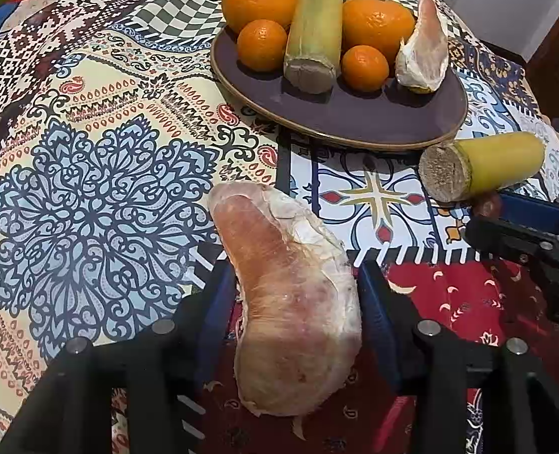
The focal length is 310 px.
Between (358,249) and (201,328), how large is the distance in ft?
0.28

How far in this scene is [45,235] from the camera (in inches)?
4.36

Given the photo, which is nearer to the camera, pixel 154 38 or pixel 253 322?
pixel 253 322

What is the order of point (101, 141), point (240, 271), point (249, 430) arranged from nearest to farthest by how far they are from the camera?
1. point (249, 430)
2. point (240, 271)
3. point (101, 141)

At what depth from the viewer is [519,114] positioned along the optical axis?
0.783ft

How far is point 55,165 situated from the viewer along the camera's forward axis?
127mm

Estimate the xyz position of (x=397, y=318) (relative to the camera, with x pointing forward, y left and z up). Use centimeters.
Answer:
(8.3, -3.4, -2.8)

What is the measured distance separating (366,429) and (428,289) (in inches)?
2.79

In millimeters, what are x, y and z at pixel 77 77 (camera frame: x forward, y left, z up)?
(149, 133, 90)

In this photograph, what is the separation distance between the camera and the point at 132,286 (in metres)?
0.11

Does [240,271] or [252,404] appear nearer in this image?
[252,404]

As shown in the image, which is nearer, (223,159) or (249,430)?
(249,430)

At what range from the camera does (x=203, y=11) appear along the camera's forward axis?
0.24 metres

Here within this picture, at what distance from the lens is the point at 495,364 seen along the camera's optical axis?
0.06 metres

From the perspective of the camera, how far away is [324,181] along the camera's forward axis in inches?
6.31

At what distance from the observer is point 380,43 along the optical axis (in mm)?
182

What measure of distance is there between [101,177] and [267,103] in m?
0.10

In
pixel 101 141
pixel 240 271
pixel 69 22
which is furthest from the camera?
pixel 69 22

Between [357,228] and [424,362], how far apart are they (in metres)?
0.09

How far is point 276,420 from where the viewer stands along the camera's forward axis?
0.10 metres

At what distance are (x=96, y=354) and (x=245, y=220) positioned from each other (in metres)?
0.08

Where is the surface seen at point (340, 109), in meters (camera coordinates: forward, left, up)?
(0.184, -0.039, 0.075)
